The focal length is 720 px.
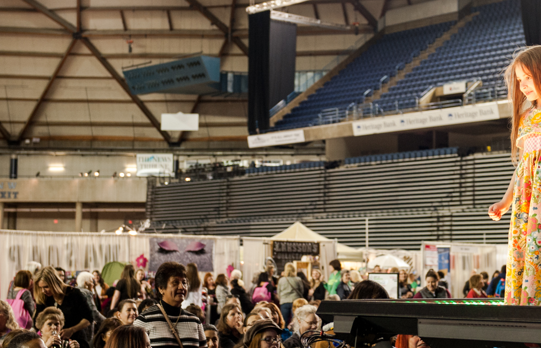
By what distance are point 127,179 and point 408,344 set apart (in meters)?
28.7

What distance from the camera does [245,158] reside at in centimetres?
3194

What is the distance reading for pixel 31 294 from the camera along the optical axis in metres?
7.00

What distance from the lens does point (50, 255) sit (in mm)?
11712

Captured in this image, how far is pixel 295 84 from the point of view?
94.7ft

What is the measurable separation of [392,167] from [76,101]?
49.6 feet

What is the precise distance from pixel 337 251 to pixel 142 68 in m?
14.3

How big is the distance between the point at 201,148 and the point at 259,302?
26440 millimetres

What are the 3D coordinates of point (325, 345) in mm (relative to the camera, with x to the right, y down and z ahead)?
(230, 717, 2989)

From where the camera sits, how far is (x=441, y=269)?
1453cm

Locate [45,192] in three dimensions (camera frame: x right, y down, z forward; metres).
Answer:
(-9.79, 0.81, 31.82)

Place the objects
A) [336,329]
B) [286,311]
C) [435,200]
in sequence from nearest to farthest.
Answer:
[336,329], [286,311], [435,200]

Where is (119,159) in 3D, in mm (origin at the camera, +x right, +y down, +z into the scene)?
(-6698, -626, 32507)

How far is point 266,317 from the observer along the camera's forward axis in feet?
16.7

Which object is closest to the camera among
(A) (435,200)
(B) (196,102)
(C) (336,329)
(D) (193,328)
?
(C) (336,329)

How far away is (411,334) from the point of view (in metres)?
1.97

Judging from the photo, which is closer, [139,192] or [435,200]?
[435,200]

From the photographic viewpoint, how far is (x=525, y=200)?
9.05ft

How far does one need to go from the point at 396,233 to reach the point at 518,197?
19602mm

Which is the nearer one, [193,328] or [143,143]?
[193,328]

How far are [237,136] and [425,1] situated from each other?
995 cm

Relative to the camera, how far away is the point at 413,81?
23.6m

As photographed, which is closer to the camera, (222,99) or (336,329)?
(336,329)
